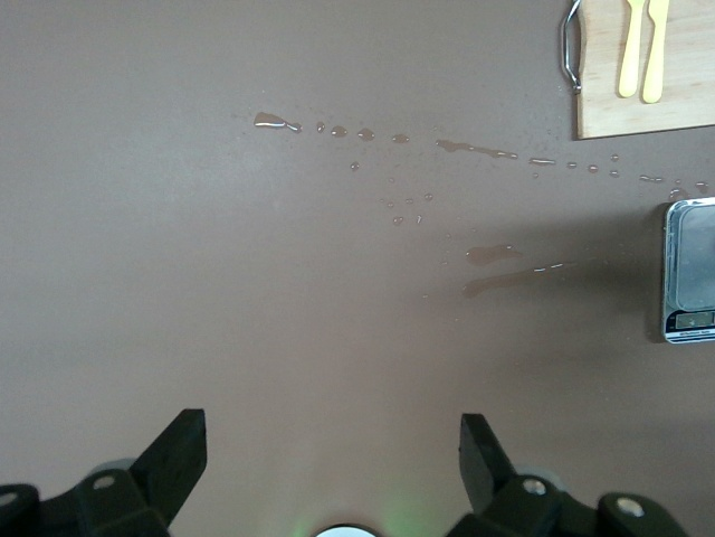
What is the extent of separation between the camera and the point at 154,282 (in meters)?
0.627

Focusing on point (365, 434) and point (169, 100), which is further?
point (365, 434)

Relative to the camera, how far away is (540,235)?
23.93 inches

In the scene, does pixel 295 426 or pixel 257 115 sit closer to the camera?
pixel 257 115

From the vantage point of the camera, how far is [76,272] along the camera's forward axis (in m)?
0.625

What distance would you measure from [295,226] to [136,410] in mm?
383

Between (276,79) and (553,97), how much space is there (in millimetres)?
368

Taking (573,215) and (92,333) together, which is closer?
(573,215)

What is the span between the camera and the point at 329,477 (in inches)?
27.13

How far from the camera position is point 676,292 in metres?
0.586

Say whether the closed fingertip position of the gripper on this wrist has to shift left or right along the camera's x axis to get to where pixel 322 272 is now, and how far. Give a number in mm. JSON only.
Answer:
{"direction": "left", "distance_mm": 45}

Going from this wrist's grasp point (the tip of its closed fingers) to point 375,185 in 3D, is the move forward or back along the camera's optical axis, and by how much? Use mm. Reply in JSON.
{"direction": "forward", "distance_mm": 432}

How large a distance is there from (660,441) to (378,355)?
464mm

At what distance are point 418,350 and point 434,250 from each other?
152 mm

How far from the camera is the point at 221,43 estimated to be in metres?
0.561

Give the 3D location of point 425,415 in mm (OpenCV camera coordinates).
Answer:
(99, 219, 666)

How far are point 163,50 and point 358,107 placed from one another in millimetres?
265

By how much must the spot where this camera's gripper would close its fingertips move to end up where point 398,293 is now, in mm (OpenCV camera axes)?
(64, -33, 463)

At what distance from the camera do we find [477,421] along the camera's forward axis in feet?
0.451

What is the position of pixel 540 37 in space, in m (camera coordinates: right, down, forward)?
(0.232, -0.304, 0.555)

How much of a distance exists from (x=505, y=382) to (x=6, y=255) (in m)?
0.756

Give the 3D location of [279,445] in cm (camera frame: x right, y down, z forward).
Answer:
(-12.8, 27.1, 67.9)

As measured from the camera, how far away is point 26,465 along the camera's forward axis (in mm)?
688

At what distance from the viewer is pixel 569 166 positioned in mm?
588

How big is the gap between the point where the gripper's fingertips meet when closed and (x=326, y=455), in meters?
0.566
